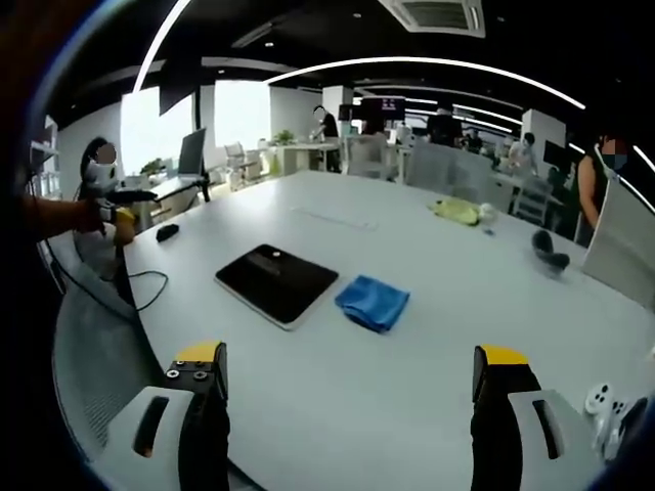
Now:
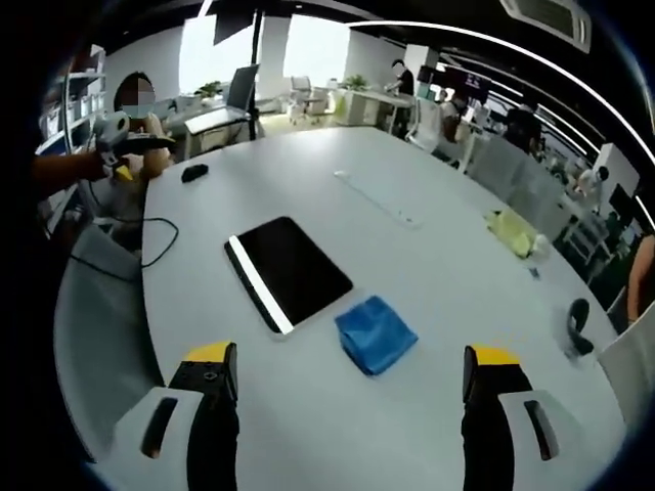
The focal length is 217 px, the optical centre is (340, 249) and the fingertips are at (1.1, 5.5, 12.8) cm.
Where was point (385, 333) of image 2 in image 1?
[380, 296]
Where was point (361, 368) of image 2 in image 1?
[370, 327]
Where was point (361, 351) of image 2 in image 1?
[366, 312]
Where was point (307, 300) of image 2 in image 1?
[304, 294]
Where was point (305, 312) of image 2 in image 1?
[305, 303]
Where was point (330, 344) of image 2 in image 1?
[335, 319]
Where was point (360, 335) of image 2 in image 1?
[360, 302]
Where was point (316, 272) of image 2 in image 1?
[304, 274]
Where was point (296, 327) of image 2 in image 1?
[301, 316]
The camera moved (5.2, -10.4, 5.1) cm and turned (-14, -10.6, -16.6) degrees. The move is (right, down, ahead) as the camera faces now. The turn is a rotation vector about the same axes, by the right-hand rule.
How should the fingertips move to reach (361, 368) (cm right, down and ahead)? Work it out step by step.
Match in image 1: (370, 327)
Lens distortion: too large to triangulate
Estimated depth ≈ 26.6 cm
Right of the camera ≈ 2.9 cm
Down from the camera ≈ 16.5 cm
Offset = (right, down, depth) - fingertips = (2.9, 16.5, 26.6) - (1.1, 5.5, 12.8) = (1.8, 11.0, 13.8) cm
Between the fingers? no
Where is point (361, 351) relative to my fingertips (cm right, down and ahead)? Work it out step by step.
Match in image 1: (366, 312)
Lens distortion: too large to triangulate
Estimated depth ≈ 26.9 cm
Right of the camera ≈ 2.9 cm
Down from the camera ≈ 13.8 cm
Offset = (right, down, depth) - fingertips = (2.9, 13.8, 26.9) - (1.1, 5.5, 12.8) = (1.8, 8.3, 14.1) cm
Between the fingers? no
